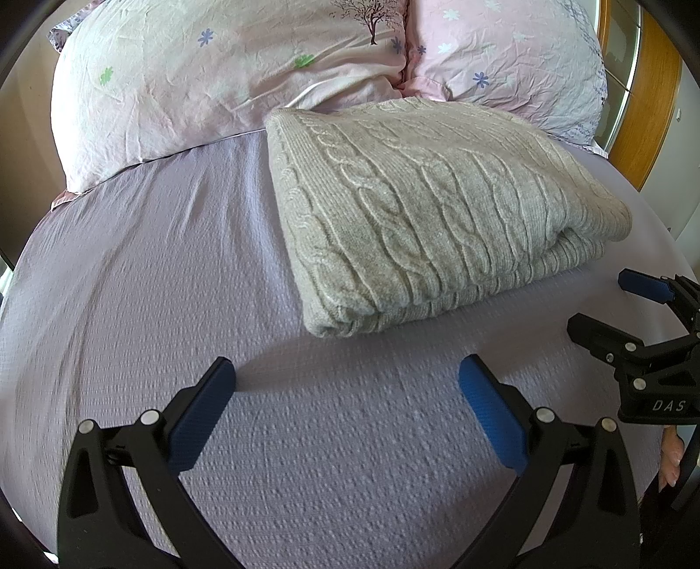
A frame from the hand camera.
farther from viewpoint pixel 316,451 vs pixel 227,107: pixel 227,107
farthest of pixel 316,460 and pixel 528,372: pixel 528,372
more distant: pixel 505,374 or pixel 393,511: pixel 505,374
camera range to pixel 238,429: 101 mm
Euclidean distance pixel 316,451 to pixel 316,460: 4 mm
